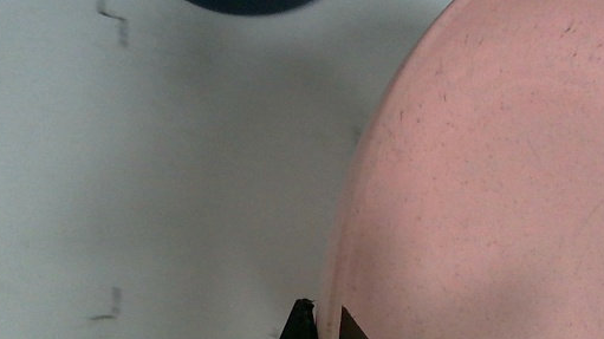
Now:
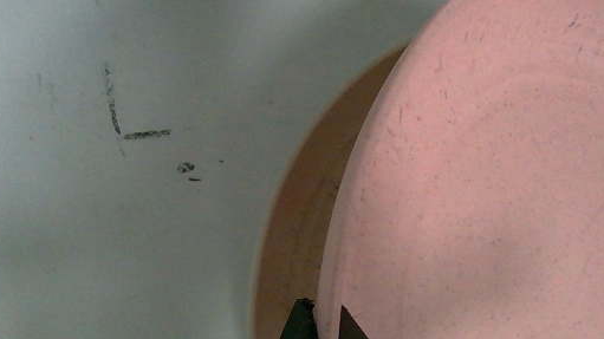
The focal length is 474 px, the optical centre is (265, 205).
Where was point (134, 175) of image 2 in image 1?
hidden
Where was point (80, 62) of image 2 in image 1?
[345, 126]
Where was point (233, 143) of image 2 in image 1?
hidden
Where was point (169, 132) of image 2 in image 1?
hidden
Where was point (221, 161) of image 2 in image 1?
hidden
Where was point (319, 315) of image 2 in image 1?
on the gripper
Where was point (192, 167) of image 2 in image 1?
hidden
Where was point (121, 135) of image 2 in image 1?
hidden
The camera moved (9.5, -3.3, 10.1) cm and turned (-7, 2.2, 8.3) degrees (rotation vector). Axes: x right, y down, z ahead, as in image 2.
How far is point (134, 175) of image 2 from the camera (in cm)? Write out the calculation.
In image 1: hidden, so can't triangulate
Estimated depth: about 17.0 cm
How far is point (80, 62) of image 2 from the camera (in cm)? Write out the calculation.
In image 1: (345, 126)
Lens distortion: small
Without the rotation = (345, 126) rotated by (7, -2.2, -8.3) degrees = (312, 56)
Parallax in x = 312 - 80 = 232 px
Pixels from centre = 312 - 265 = 47 px
Depth = (focal length * move right - pixels from centre * move ahead) / parallax = (474 * 9.5 - 47 * 10.1) / 232 = (4503 - 474.7) / 232 = 4028.3 / 232 = 17.4 cm
